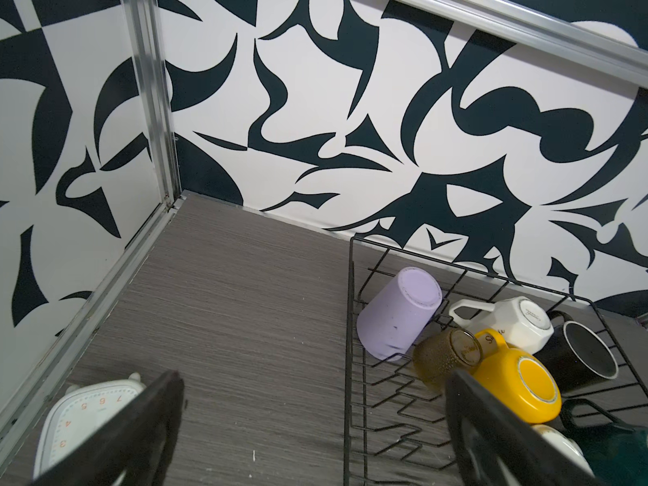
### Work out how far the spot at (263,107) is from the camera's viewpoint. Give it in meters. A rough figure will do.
0.46 m.

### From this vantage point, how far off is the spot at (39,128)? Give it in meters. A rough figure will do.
0.28 m.

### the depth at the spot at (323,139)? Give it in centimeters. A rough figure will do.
49 cm.

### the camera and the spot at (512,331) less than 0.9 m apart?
Yes.

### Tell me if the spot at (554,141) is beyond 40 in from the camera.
No.

